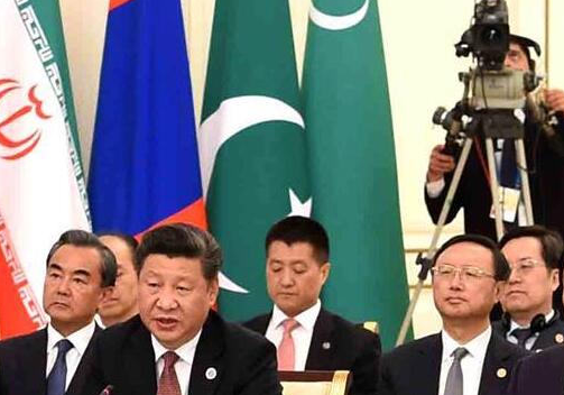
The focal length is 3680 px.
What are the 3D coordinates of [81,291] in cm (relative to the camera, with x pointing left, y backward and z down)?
(58, -1055, 27)

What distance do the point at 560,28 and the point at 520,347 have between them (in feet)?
13.0

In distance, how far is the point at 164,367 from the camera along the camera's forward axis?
28.0 ft

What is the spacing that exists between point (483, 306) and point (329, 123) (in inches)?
135

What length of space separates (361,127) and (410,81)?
85 centimetres

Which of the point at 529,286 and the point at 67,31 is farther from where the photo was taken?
the point at 67,31

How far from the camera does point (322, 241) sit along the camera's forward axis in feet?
37.6

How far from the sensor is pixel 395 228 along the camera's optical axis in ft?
42.7

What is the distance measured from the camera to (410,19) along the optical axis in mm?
13846

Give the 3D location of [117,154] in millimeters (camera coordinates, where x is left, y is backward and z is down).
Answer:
(586, -13093, -154)

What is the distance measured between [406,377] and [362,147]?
3.45 metres

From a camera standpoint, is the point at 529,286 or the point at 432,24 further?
the point at 432,24

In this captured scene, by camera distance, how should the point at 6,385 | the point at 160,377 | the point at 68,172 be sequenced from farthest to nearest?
the point at 68,172 > the point at 6,385 > the point at 160,377

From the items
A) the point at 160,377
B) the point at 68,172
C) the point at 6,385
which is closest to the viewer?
the point at 160,377

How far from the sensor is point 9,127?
12818 mm

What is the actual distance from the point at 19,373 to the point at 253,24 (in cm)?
305

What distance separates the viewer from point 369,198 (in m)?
13.0

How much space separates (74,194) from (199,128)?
31.6 inches

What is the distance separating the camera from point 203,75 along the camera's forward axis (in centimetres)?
1379

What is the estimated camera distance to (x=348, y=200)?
42.4ft

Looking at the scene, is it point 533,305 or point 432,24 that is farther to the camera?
point 432,24

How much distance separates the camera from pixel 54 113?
12828 millimetres

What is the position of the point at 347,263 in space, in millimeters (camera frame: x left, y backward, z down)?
(-226, -12821, 228)
